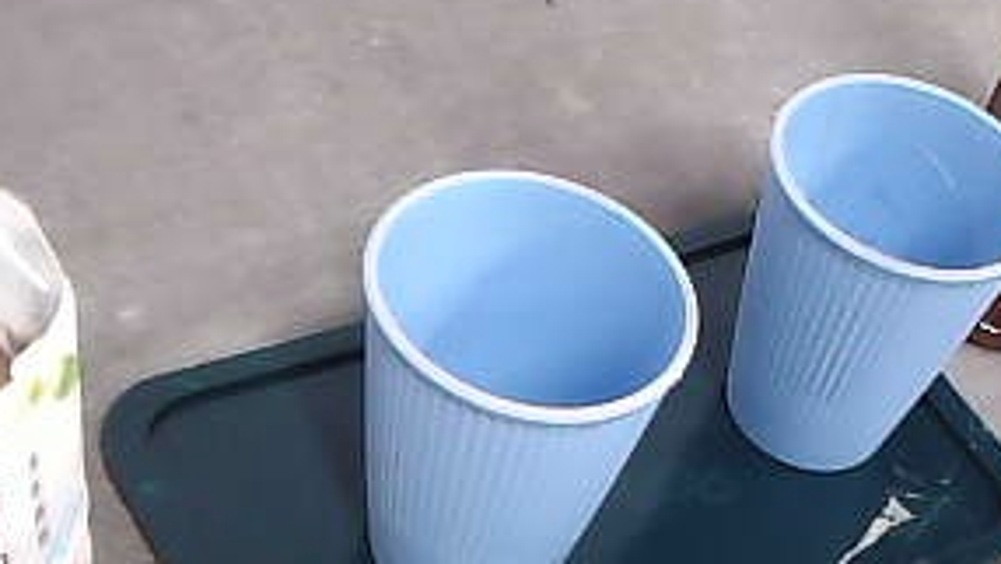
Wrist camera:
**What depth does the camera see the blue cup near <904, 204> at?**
Approximately 50.0 centimetres

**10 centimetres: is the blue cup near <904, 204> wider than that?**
No

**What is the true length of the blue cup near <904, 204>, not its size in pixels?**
Approximately 12.0 centimetres

